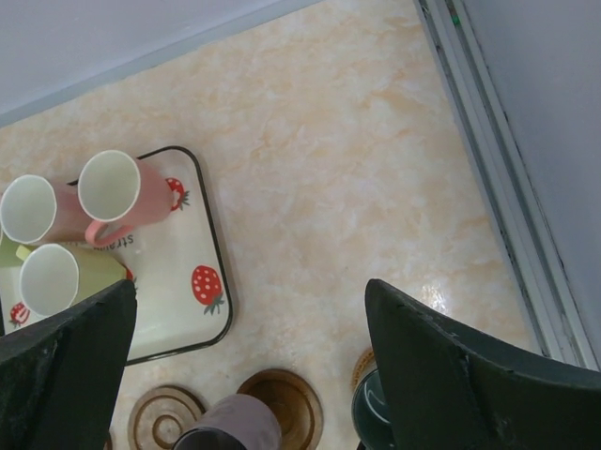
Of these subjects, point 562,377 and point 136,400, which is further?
point 136,400

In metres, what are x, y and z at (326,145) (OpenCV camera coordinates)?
(0.031, -0.099, 0.514)

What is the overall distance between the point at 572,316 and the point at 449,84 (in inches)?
11.52

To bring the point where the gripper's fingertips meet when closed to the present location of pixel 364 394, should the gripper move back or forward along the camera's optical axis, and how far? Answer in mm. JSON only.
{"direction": "forward", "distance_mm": 251}

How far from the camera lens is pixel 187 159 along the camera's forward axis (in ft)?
1.760

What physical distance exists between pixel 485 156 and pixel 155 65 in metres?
0.457

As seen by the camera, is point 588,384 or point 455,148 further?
point 455,148

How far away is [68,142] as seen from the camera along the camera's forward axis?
0.580 metres

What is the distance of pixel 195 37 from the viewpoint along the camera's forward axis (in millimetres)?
565

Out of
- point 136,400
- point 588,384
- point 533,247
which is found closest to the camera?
point 588,384

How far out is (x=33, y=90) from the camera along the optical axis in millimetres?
587

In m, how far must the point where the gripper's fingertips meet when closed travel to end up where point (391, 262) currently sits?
0.358

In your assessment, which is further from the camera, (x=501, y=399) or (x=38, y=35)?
(x=38, y=35)

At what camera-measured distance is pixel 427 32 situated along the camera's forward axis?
51.4 centimetres

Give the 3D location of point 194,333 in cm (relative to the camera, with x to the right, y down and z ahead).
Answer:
(-13.5, 13.8, 50.6)

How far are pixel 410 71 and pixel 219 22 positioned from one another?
26.9 cm

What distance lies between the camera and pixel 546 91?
417mm

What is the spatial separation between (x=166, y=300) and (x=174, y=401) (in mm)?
126

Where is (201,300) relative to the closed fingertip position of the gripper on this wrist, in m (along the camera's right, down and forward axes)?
(-0.109, 0.075, 0.362)

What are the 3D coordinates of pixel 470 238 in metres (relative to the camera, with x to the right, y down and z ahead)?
(0.189, 0.015, 0.474)

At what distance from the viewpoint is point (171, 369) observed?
50.8 centimetres

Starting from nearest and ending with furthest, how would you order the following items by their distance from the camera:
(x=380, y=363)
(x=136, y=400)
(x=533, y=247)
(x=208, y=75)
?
1. (x=380, y=363)
2. (x=533, y=247)
3. (x=136, y=400)
4. (x=208, y=75)

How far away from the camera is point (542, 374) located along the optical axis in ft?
0.223

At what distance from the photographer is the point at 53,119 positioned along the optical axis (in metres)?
0.590

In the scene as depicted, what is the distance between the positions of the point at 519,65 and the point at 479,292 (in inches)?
9.73

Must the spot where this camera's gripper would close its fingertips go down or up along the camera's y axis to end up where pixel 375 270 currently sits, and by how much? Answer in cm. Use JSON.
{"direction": "down", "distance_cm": 3.2}

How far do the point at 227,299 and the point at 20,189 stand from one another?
280mm
